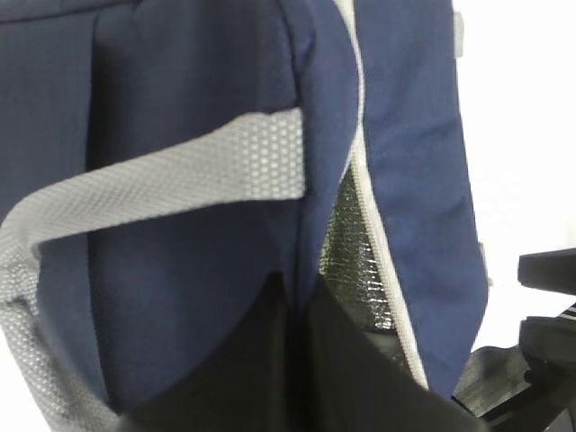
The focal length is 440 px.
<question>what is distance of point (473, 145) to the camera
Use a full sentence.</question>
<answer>Measured from the camera, point (473, 145) is 16in away.</answer>
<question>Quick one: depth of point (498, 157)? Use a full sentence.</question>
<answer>Point (498, 157) appears at a camera distance of 17in.</answer>
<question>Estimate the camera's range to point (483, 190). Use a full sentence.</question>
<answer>The camera sees point (483, 190) at a depth of 17in.</answer>
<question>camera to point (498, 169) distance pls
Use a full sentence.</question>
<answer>The camera sees point (498, 169) at a depth of 17in.</answer>
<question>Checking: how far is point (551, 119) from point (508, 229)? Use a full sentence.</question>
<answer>Taking depth into account, point (551, 119) and point (508, 229) are 5in apart.</answer>
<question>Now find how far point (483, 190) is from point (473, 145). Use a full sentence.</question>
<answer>As the crow flies, point (473, 145) to point (483, 190) is 2in.</answer>
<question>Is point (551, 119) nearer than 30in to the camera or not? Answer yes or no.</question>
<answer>Yes.</answer>
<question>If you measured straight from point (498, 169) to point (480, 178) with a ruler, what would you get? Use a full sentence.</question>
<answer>The real-world distance between point (498, 169) and point (480, 178) is approximately 1in.</answer>
